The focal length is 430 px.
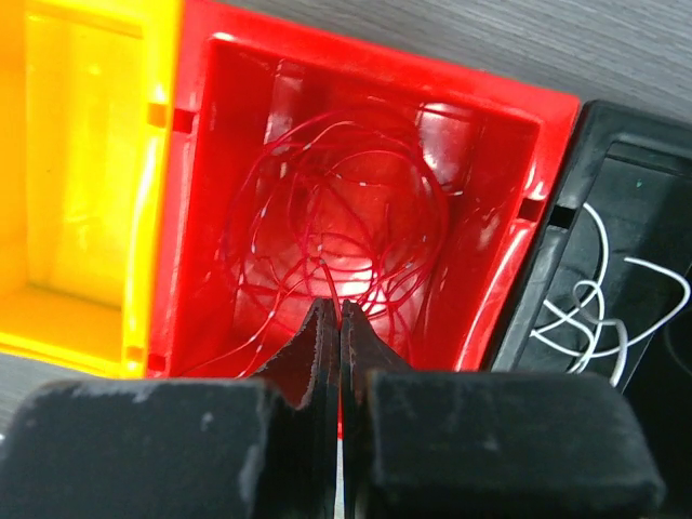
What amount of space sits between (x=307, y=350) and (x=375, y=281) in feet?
0.42

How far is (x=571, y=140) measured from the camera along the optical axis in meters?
0.12

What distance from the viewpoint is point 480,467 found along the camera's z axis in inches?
1.19

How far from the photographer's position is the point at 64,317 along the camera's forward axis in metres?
0.22

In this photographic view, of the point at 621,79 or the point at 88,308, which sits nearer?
the point at 621,79

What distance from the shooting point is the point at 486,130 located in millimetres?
183

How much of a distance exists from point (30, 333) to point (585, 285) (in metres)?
0.28

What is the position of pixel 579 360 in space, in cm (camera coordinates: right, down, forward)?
(12.3, 5.2, 22.3)

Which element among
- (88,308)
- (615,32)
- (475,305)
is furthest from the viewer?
(88,308)

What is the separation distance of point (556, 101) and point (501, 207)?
3.5cm

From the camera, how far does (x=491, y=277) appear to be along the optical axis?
13.9 centimetres

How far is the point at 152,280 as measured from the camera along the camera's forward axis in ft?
0.49

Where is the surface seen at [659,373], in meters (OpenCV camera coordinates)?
(0.156, 0.056, 0.210)

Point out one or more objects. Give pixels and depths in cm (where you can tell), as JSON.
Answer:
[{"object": "red bin", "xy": [380, 80], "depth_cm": 12.4}, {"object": "thin red cable", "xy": [336, 215]}, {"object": "white cable", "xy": [589, 313]}, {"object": "yellow bin", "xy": [76, 163], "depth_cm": 21.6}, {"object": "black bin", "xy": [638, 141], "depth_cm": 12.1}]

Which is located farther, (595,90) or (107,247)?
(107,247)

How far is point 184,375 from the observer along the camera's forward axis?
0.576 ft

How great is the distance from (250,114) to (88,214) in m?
0.12

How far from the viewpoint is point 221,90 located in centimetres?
13.8
